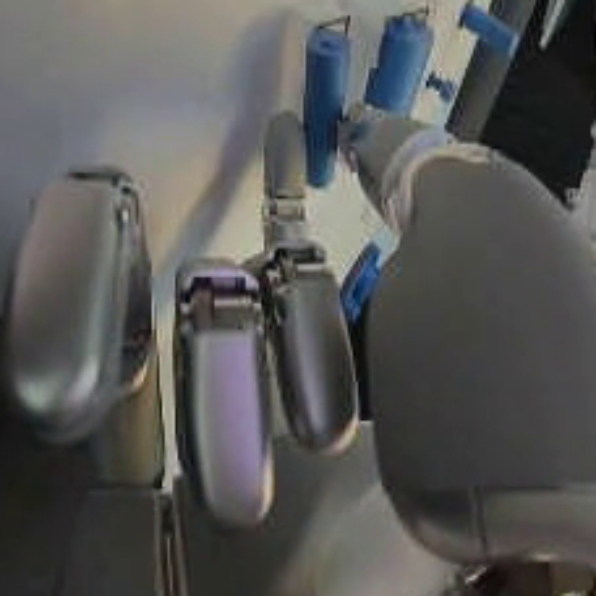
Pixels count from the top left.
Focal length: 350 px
From the camera, the spot at pixel column 210, row 168 is more distant than the spot at pixel column 202, row 6 by 41 millimeters.
From the camera, the spot at pixel column 244, row 210 is more distant than the spot at pixel column 111, row 100 by 73 millimeters.
From the camera, the spot at pixel column 244, row 147 is more distant than the spot at pixel column 71, row 50 by 65 millimeters.
